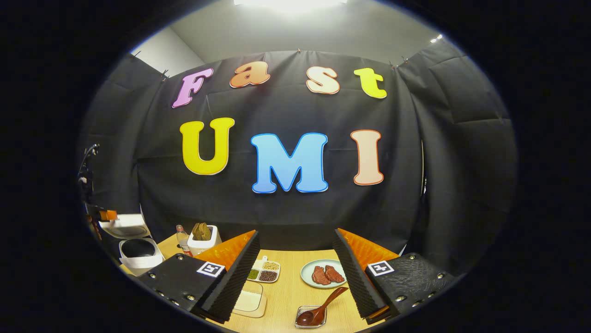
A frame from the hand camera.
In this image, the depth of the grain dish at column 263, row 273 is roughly 451 mm.
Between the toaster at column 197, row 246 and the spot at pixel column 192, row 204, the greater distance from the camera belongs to the spot at pixel column 192, row 204.
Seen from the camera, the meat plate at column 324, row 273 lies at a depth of 445 mm.
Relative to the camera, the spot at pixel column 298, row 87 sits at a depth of 657 mm.
